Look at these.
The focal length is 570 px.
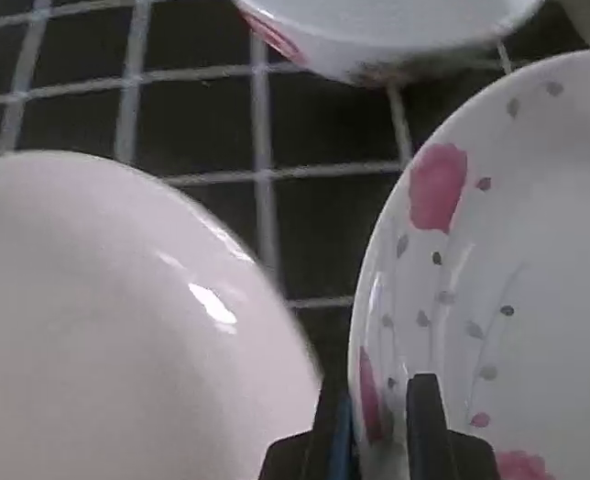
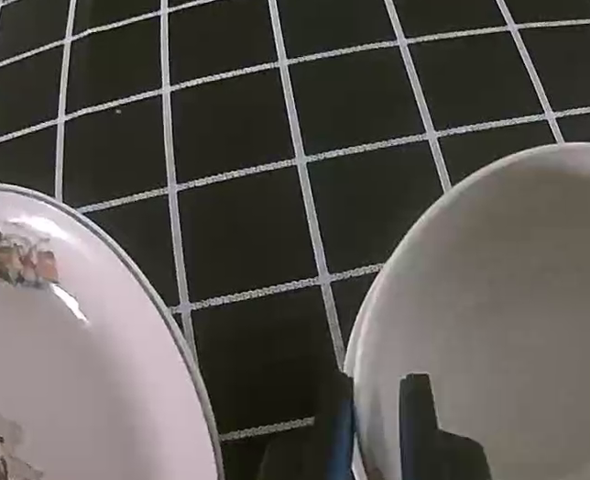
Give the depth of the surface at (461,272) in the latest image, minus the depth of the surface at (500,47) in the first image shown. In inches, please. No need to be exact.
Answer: -4 in.
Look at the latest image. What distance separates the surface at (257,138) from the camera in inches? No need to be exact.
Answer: 9 in.
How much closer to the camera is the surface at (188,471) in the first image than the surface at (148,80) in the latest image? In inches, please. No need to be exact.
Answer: 3 in.
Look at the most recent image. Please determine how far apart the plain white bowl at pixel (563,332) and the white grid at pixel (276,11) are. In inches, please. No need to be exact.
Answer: 7 in.
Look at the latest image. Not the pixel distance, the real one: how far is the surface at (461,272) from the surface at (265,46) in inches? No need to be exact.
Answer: 6 in.
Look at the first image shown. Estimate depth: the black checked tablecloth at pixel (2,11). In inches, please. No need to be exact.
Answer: 9 in.
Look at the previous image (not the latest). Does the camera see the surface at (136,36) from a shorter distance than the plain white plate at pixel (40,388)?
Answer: No.
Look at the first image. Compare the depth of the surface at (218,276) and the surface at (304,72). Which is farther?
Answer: The surface at (304,72).
